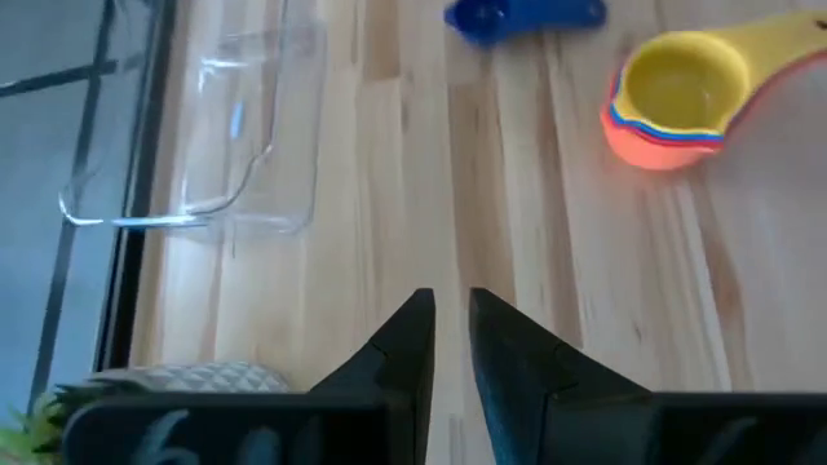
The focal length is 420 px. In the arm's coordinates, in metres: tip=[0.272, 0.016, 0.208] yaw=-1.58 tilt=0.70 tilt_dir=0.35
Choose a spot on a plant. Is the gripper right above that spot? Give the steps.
Plant: at (30, 441)
Spot straight below the gripper: (514, 345)
Gap right in the picture ≈ -0.226 m
Gap up in the picture ≈ -0.050 m
Picture right, in the arm's axes = (cos(yaw), sin(yaw)) = (cos(-1.58), sin(-1.58)) = (-0.009, -1.000)
Picture up, in the arm's axes = (-sin(yaw), cos(yaw)) = (1.000, -0.009)
Move = gap right × picture right + gap up × picture up = -0.226 × (-0.009, -1.000) + (-0.050) × (1.000, -0.009) = (-0.048, 0.226) m
Goal = tip + move = (0.272, 0.016) + (-0.048, 0.226) = (0.224, 0.242) m
Distance to move = √((-0.048)² + 0.226²) = 0.231 m
Lined up (within 0.02 m)? 0.231 ≥ 0.02, so no
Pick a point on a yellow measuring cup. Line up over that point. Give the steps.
Yellow measuring cup: at (693, 76)
Spot straight below the gripper: (514, 345)
Gap right in the picture ≈ 0.132 m
Gap up in the picture ≈ 0.168 m
Picture right, in the arm's axes = (cos(yaw), sin(yaw)) = (cos(-1.58), sin(-1.58)) = (-0.009, -1.000)
Picture up, in the arm's axes = (-sin(yaw), cos(yaw)) = (1.000, -0.009)
Move = gap right × picture right + gap up × picture up = 0.132 × (-0.009, -1.000) + 0.168 × (1.000, -0.009) = (0.167, -0.134) m
Goal = tip + move = (0.272, 0.016) + (0.167, -0.134) = (0.439, -0.118) m
Distance to move = √(0.167² + (-0.134)²) = 0.214 m
Already lined up (within 0.02 m)? 0.214 ≥ 0.02, so no
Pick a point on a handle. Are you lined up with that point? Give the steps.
Handle: at (777, 40)
Spot straight below the gripper: (514, 345)
Gap right in the picture ≈ 0.173 m
Gap up in the picture ≈ 0.175 m
Picture right, in the arm's axes = (cos(yaw), sin(yaw)) = (cos(-1.58), sin(-1.58)) = (-0.009, -1.000)
Picture up, in the arm's axes = (-sin(yaw), cos(yaw)) = (1.000, -0.009)
Move = gap right × picture right + gap up × picture up = 0.173 × (-0.009, -1.000) + 0.175 × (1.000, -0.009) = (0.173, -0.175) m
Goal = tip + move = (0.272, 0.016) + (0.173, -0.175) = (0.445, -0.159) m
Distance to move = √(0.173² + (-0.175)²) = 0.246 m
Lined up (within 0.02 m)? 0.246 ≥ 0.02, so no
